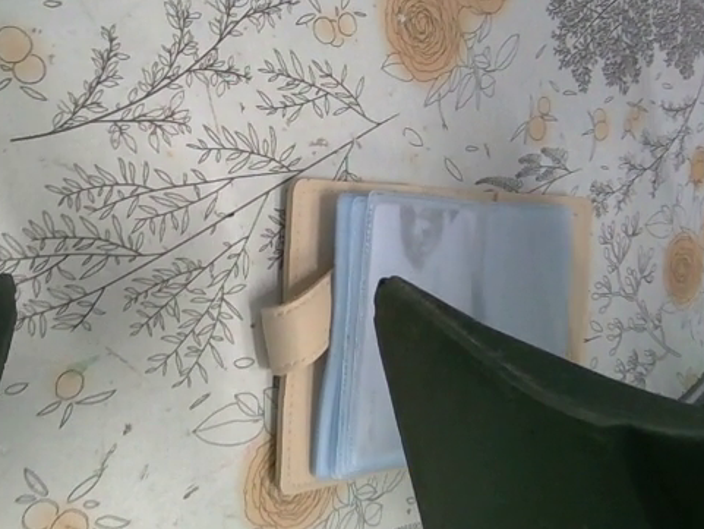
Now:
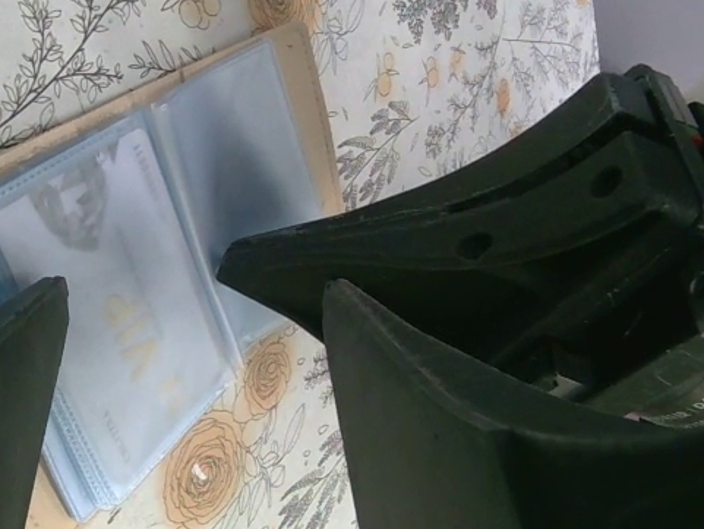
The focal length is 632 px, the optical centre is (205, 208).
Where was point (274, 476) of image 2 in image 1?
[369, 513]
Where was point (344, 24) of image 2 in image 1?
[493, 61]
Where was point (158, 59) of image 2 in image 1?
[288, 67]
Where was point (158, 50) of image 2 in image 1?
[289, 59]
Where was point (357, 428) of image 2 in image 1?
on the gripper
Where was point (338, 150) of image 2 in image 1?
[476, 186]
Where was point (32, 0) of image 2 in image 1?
[177, 2]
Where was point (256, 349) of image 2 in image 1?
hidden
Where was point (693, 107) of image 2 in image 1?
out of view
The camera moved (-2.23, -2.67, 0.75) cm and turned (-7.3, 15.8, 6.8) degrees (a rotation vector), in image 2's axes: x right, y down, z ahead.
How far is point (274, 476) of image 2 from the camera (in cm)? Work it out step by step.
Match in image 1: (369, 513)
Lens distortion: small
Corrected for the turn = (369, 513) rotated by (7.3, -15.8, -6.8) degrees = (215, 400)
Shift in y = 400 - 476 = -76 px
Pixels from centre = 400 - 208 = 192 px
Depth = (focal length × move down - pixels from centre × move ahead) / shift = (632 × (-2.67) - 192 × 0.75) / (-76) = (-1687.44 - 144) / (-76) = -1831.44 / (-76) = 24.1 cm
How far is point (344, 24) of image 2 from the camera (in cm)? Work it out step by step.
Match in image 1: (493, 61)
Lens distortion: small
Corrected for the turn = (493, 61) rotated by (7.3, -15.8, -6.8) degrees = (286, -34)
Shift in x = 286 - 344 = -58 px
Pixels from centre = 286 - 205 = 81 px
Depth = (focal length × move right - pixels from centre × move ahead) / shift = (632 × (-2.23) - 81 × 0.75) / (-58) = (-1409.36 - 60.75) / (-58) = -1470.11 / (-58) = 25.3 cm
